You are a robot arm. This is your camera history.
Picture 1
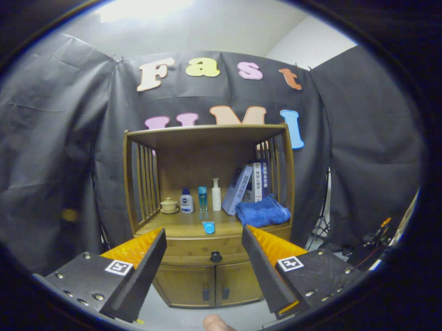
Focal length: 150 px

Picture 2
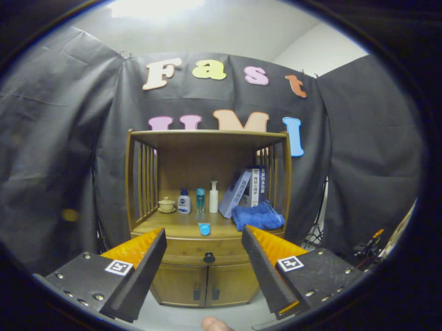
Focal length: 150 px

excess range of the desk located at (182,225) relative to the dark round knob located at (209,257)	12.4 centimetres.
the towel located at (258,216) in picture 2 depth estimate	50.0 centimetres.
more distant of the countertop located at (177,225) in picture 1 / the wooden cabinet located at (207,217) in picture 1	The wooden cabinet.
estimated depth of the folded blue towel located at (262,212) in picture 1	47.4 centimetres.
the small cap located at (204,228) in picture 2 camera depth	44.6 centimetres.
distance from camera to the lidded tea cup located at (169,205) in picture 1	65.3 centimetres.
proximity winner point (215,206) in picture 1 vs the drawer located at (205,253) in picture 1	The drawer located at (205,253) in picture 1.
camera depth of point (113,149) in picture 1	69.4 centimetres.
